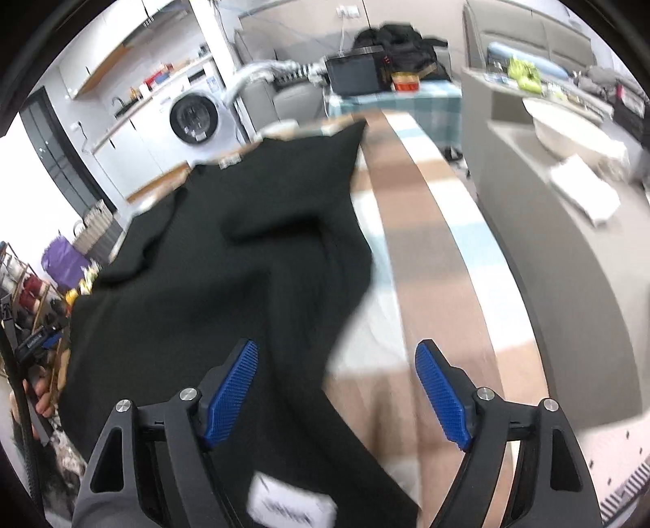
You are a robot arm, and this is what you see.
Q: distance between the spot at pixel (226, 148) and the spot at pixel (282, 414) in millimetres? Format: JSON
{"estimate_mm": 2326}
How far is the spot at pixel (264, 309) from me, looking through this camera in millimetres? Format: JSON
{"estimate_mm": 208}
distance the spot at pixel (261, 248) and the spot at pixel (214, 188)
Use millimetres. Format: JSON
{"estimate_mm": 241}
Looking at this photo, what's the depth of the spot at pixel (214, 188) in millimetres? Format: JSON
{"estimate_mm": 399}
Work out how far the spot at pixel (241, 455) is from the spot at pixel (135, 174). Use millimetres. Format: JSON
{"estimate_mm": 3289}
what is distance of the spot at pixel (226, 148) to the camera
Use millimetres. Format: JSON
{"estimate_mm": 1867}
